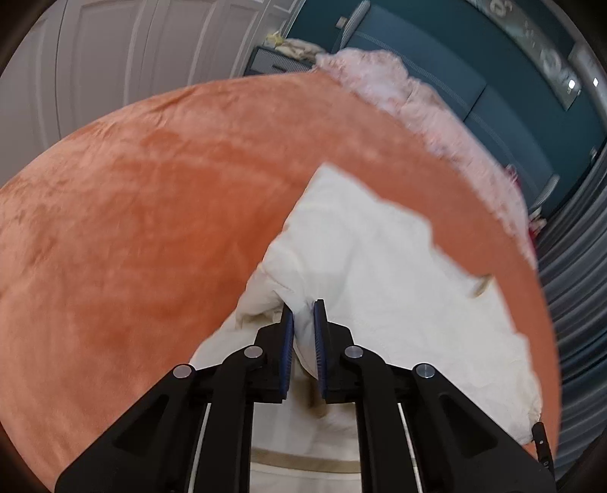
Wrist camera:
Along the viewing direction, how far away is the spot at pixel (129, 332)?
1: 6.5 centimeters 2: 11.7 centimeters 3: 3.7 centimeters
2

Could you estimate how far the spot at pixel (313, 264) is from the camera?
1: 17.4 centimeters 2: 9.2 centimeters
1

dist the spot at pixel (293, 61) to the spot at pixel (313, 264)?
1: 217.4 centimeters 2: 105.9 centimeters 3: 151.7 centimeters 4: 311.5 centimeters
3

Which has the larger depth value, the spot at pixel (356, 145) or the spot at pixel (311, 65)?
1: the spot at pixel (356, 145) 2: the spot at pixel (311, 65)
2

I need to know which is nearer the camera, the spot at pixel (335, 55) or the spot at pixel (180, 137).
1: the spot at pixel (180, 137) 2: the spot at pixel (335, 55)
1

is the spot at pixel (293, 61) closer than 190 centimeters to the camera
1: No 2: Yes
2

